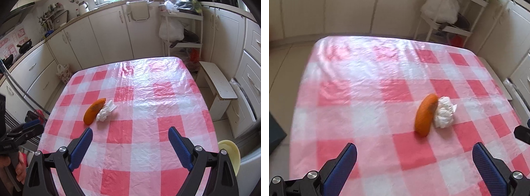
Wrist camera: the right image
Question: How wide do my fingers need to spread to hold the crumpled white tissue at x=444, y=112?
A: 0.03 metres
B: 0.07 metres
Answer: A

Question: Tell me the distance between the crumpled white tissue at x=444, y=112 and the orange peel at x=425, y=115.
A: 0.04 metres
B: 0.14 metres
C: 0.07 metres
Answer: A

Question: Along the viewing direction, how far away is the orange peel at x=425, y=115?
A: 0.11 metres
B: 0.05 metres
C: 0.23 metres
Answer: C

